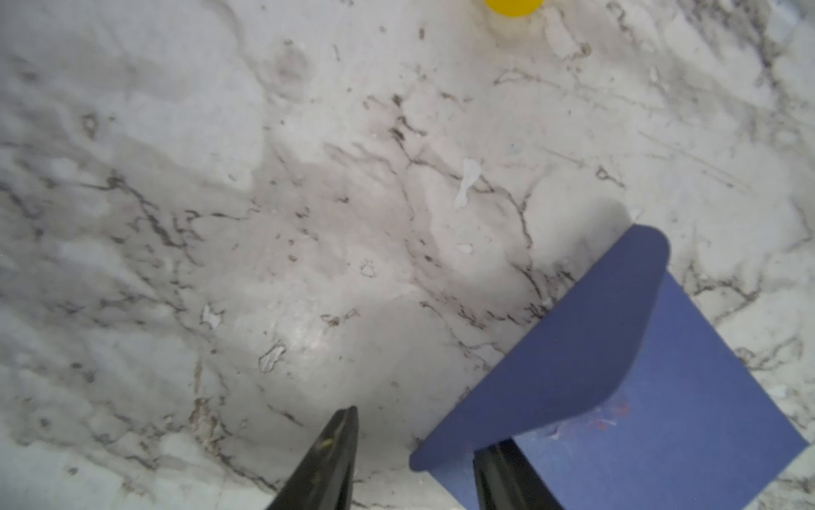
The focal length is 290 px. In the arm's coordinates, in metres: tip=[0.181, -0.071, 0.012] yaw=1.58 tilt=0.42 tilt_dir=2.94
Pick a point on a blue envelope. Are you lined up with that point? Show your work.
Blue envelope: pixel (641, 420)
Spot straight below the gripper: (409, 411)
Offset right in the image ~ 0.084 m
Offset up in the image ~ -0.006 m
Image right, in the arm's axes = (cos(yaw), sin(yaw)) = (cos(1.58), sin(1.58)) = (-0.009, 1.000)
Image up, in the arm's axes = (-sin(yaw), cos(yaw)) = (-1.000, -0.009)
Move = offset right * image right + offset up * image up = 0.084 * (-0.009, 1.000) + (-0.006) * (-1.000, -0.009) = (0.005, 0.084) m
Target = tip + move = (0.181, -0.071) + (0.005, 0.084) = (0.186, 0.013) m
Distance to move = sqrt(0.005**2 + 0.084**2) = 0.084 m
Lined up (within 0.02 m)? 0.084 >= 0.02, so no
